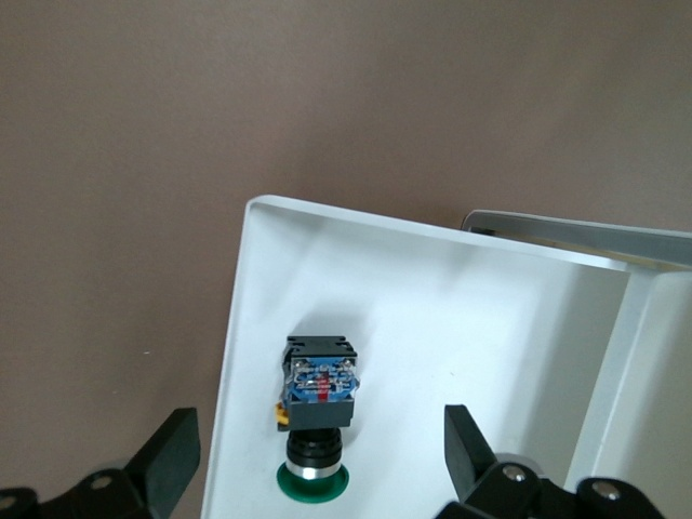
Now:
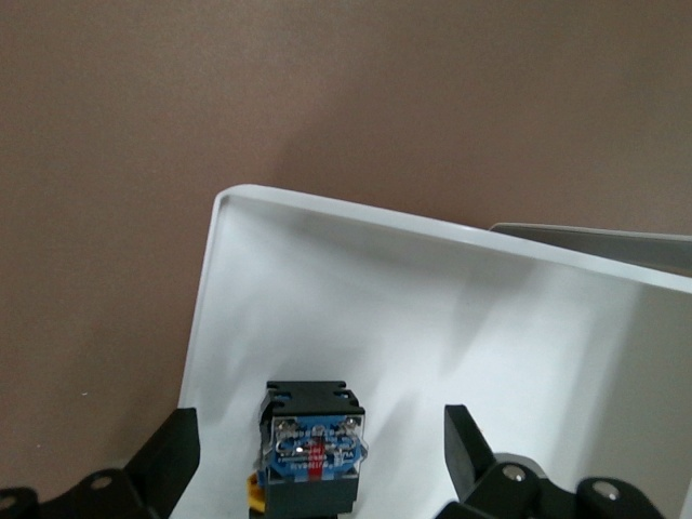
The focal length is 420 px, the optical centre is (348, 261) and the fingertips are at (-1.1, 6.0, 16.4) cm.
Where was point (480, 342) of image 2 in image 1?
[455, 303]
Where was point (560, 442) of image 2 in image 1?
[520, 376]
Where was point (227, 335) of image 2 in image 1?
[258, 303]
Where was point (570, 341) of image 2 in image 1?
[527, 303]
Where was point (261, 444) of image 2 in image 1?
[284, 379]
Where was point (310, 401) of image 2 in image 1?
[318, 348]
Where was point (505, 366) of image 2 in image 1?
[472, 320]
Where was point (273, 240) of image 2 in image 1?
[293, 235]
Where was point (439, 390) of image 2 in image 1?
[421, 337]
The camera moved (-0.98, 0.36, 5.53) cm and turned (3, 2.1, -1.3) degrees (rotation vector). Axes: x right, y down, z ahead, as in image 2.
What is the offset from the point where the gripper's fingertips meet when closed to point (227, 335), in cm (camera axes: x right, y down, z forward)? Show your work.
Match in image 1: (258, 303)
Lens distortion: small
Without the rotation = (258, 303) rotated by (-3, -2.1, 1.3) degrees = (240, 324)
Disparity in x = 240 − 227 = 13 px
Pixels from centre = 240 − 348 = -108 px
Depth = (focal length × move right − pixels from centre × move ahead) ÷ disparity = (420 × (-0.98) − (-108) × 5.53) ÷ 13 = (-411.6 − (-597.24)) ÷ 13 = 185.64 ÷ 13 = 14.3 cm
Right of the camera = (x − centre x) × depth ÷ focal length = (227 − 348) × 14.3 ÷ 420 = -4.1 cm
Down from the camera = (y − centre y) × depth ÷ focal length = (335 − 261) × 14.3 ÷ 420 = 2.5 cm
From the fingertips = (right, down, depth) − fingertips = (-4.1, 2.5, 14.3) − (-1.1, 6.0, 16.4) = (-3.0, -3.5, -2.1) cm
If I closed now, would that point be between the fingertips? no
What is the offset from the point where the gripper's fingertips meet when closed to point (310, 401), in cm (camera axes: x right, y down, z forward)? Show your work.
Match in image 1: (318, 348)
Lens distortion: small
Without the rotation = (318, 348) rotated by (-3, -2.1, 1.3) degrees = (300, 371)
Disparity in y = 371 − 401 = -30 px
Pixels from centre = 371 − 261 = 110 px
Depth = (focal length × move down − pixels from centre × move ahead) ÷ disparity = (420 × 0.36 − 110 × 5.53) ÷ (-30) = (151.2 − 608.3) ÷ (-30) = -457.1 ÷ (-30) = 15.2 cm
Right of the camera = (x − centre x) × depth ÷ focal length = (310 − 348) × 15.2 ÷ 420 = -1.4 cm
Down from the camera = (y − centre y) × depth ÷ focal length = (401 − 261) × 15.2 ÷ 420 = 5.1 cm
From the fingertips = (right, down, depth) − fingertips = (-1.4, 5.1, 15.2) − (-1.1, 6.0, 16.4) = (-0.3, -0.9, -1.2) cm
If I closed now, would that point be between the fingertips? yes
